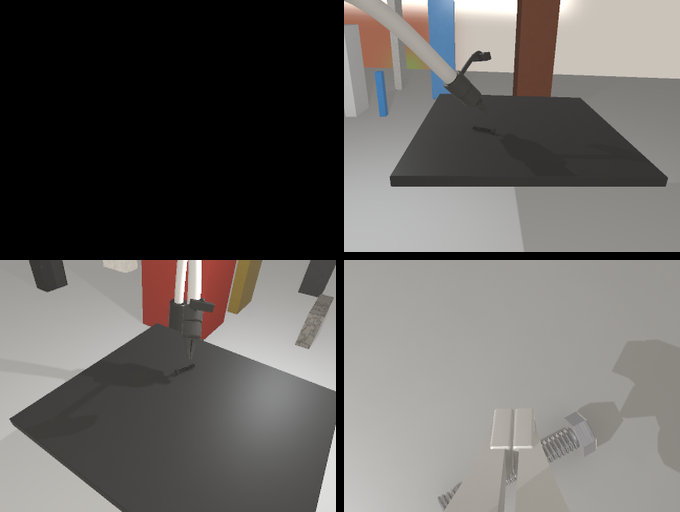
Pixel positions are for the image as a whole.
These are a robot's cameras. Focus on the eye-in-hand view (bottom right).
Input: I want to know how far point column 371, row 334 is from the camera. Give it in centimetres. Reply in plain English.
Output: About 22.9cm from the camera.
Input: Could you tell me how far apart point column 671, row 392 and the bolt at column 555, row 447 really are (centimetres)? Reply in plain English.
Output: The distance is about 7.5cm.
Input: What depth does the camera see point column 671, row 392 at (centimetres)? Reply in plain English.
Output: About 23.9cm.
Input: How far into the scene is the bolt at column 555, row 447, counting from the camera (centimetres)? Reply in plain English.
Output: 21.5cm or so.
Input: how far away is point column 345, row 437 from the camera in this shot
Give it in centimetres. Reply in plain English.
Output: Its depth is about 22.1cm.
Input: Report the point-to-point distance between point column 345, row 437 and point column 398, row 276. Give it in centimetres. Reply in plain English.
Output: About 8.3cm apart.
